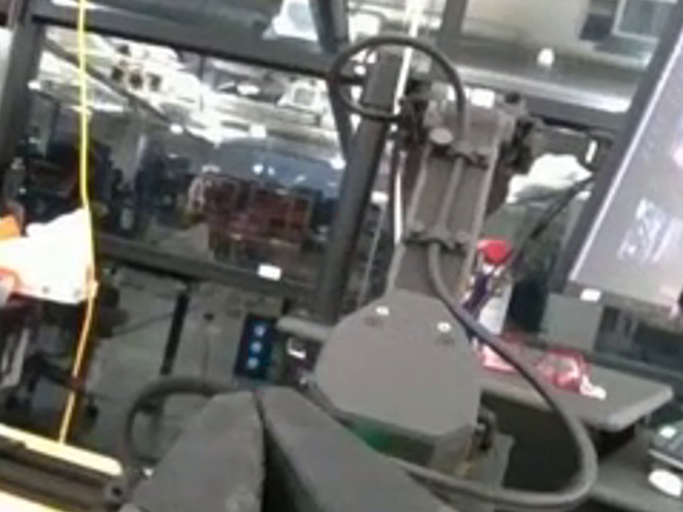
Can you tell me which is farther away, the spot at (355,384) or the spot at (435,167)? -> The spot at (435,167)
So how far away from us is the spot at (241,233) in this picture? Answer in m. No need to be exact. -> 3.4 m
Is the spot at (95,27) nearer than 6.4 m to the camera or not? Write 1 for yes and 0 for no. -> 1
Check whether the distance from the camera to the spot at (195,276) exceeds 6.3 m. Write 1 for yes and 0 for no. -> 0
